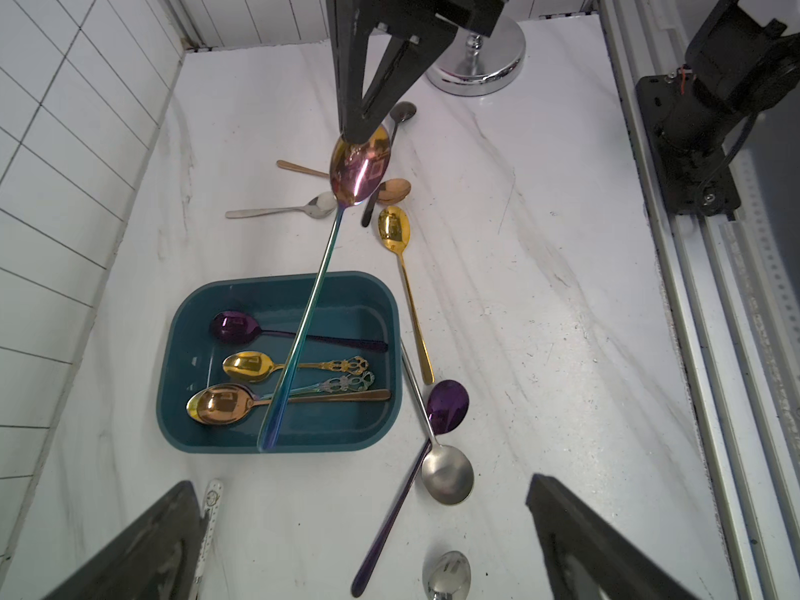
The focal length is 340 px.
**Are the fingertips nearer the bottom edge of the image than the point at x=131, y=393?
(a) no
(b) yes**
b

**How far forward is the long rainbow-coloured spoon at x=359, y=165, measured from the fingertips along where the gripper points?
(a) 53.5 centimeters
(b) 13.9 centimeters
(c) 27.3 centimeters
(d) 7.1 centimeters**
b

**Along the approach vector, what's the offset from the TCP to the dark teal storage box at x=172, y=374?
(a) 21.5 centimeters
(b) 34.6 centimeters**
a

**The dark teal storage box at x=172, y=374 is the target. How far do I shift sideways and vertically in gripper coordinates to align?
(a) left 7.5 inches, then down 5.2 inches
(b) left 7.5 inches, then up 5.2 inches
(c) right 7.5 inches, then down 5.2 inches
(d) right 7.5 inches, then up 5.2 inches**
a

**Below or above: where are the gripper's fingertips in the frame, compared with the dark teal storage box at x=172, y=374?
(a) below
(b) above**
a

